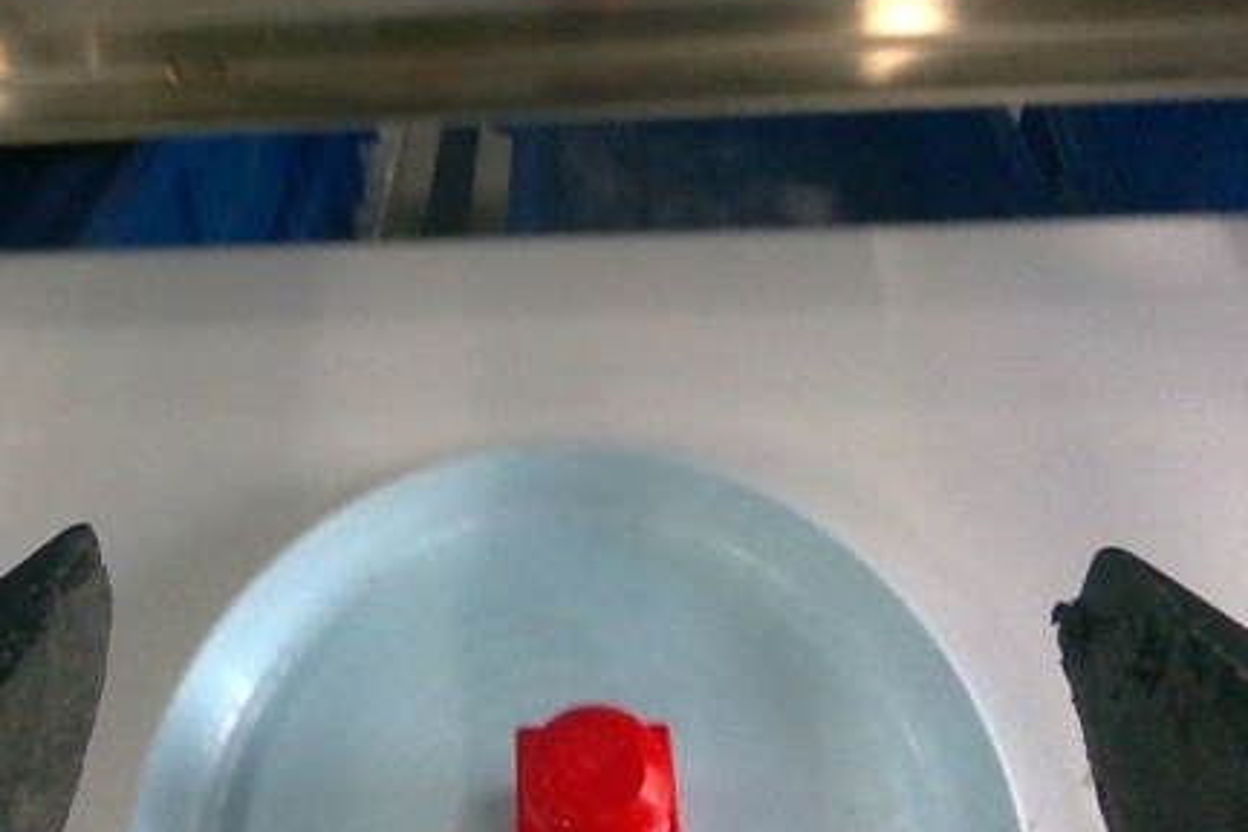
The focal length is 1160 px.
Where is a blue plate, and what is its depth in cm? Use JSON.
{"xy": [374, 749], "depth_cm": 25.8}
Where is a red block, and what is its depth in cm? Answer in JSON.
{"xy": [599, 821], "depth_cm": 19.7}
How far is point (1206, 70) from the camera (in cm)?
27.7
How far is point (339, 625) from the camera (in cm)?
27.8
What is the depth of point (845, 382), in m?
0.322
